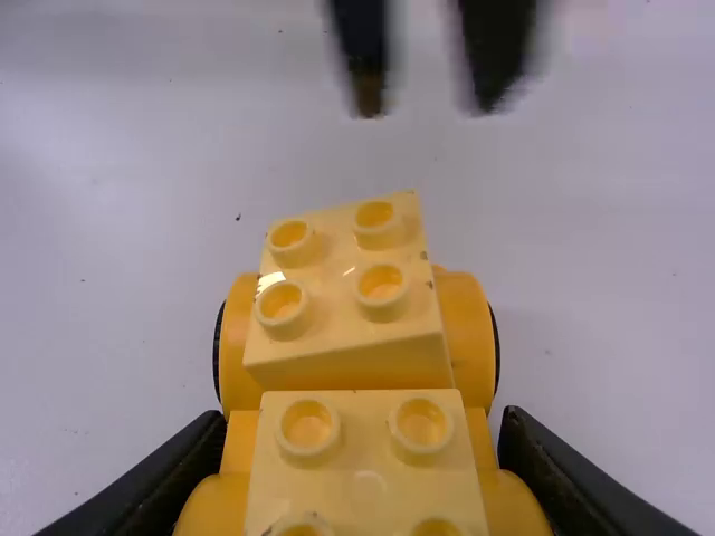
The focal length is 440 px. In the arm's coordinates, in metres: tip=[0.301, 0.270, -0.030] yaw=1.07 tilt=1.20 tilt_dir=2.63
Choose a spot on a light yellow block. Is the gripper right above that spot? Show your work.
Light yellow block: at (351, 462)
Going straight down, the gripper lands at: (362, 433)
Offset right in the picture ≈ -0.002 m
Offset up in the picture ≈ -0.017 m
Picture right, in the arm's axes = (cos(yaw), sin(yaw)) = (cos(1.07), sin(1.07)) = (0.480, 0.877)
Picture up, in the arm's axes = (-sin(yaw), cos(yaw)) = (-0.877, 0.480)
Move = offset right · picture right + offset up · picture up = -0.002 · (0.480, 0.877) + (-0.017) · (-0.877, 0.480) = (0.014, -0.010) m
Target = tip + move = (0.301, 0.270) + (0.014, -0.010) = (0.315, 0.260) m
Length of the move = √(0.014² + (-0.010)²) = 0.017 m
Lined up (within 0.02 m)? 0.017 < 0.02, so yes
